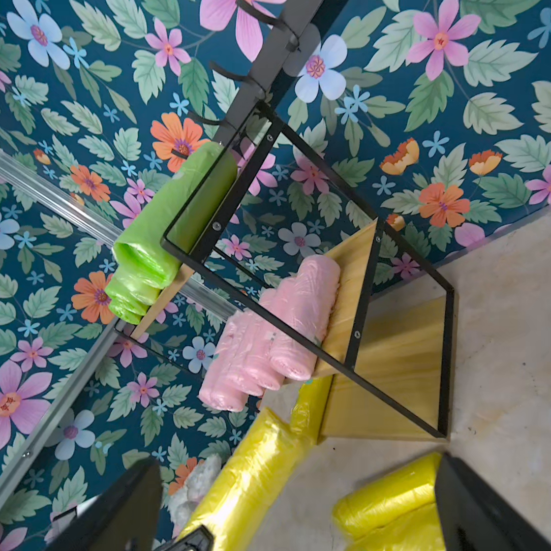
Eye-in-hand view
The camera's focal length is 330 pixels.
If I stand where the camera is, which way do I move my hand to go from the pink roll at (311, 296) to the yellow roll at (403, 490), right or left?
right
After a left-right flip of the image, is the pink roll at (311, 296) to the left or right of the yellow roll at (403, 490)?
right
